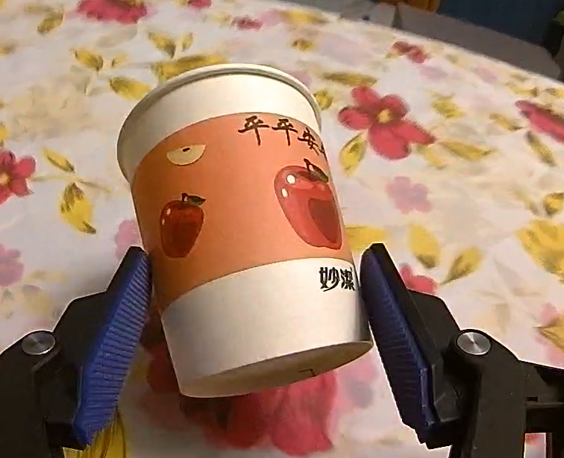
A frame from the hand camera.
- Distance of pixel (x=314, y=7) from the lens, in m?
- It's roughly 2.40 meters from the lens.
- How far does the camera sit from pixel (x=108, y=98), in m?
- Somewhere near 0.27 meters.
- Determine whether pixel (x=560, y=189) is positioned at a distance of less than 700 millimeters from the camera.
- yes
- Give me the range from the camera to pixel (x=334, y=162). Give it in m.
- It's 0.26 meters away.
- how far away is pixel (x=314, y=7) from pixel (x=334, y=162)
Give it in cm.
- Close to 247 centimeters.
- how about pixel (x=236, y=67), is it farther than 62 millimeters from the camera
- yes
